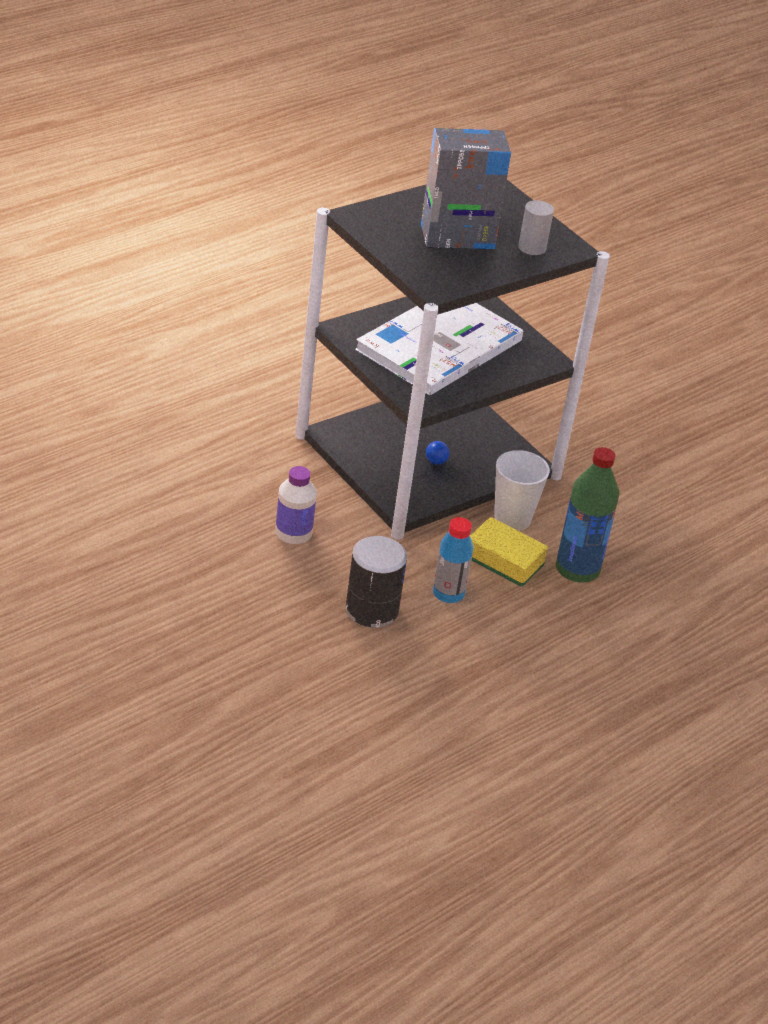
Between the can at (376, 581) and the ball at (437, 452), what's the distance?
around 0.36 m
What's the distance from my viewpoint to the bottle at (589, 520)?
around 2.60 m
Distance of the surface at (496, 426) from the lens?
around 2.90 m
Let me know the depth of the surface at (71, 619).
around 2.50 m
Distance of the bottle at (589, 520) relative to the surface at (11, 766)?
around 0.86 m
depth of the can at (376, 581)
around 2.49 m
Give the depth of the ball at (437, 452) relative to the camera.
around 2.79 m
